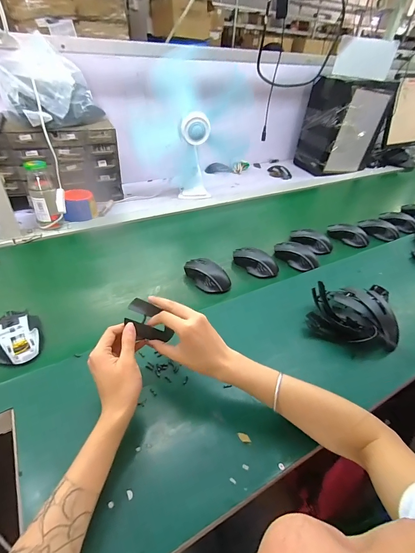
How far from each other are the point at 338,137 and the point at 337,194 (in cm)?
25.4

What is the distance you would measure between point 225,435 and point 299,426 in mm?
103

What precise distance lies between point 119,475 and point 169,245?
2.280 feet

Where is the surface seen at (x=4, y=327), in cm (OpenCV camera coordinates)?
(-34.0, 8.5, 48.5)

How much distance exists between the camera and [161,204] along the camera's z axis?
93.3 centimetres

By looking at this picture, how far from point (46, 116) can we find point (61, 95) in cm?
6.2

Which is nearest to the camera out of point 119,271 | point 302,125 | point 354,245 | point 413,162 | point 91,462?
point 91,462

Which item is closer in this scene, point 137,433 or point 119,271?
point 137,433

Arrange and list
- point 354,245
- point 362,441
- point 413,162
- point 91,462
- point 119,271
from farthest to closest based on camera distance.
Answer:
point 413,162 → point 119,271 → point 354,245 → point 362,441 → point 91,462

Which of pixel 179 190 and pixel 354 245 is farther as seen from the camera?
pixel 179 190

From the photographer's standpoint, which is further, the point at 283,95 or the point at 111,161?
the point at 283,95

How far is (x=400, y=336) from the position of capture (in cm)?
54.7

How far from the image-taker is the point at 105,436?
334 millimetres

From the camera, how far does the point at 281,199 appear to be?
1.367m

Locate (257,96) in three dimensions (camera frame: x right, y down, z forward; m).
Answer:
(0.172, -0.615, 0.988)

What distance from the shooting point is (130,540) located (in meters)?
0.319

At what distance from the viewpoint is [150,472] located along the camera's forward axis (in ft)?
1.201

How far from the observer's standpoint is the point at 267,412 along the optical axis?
1.404ft

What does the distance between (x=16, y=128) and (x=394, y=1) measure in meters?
2.581

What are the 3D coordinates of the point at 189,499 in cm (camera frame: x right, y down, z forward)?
(-2.2, 26.9, 34.9)

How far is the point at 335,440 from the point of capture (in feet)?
1.254

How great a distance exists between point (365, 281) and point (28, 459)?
729 millimetres

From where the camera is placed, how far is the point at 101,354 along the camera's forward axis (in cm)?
37.1
